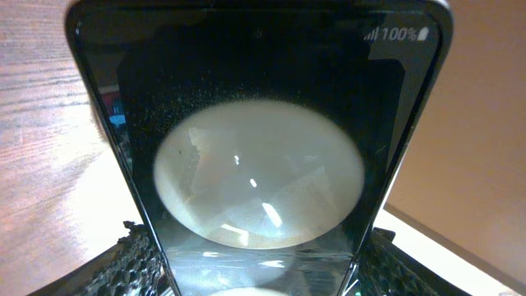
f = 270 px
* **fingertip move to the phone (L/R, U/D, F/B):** 0 millimetres to the left, 56 millimetres up, 9 millimetres back.
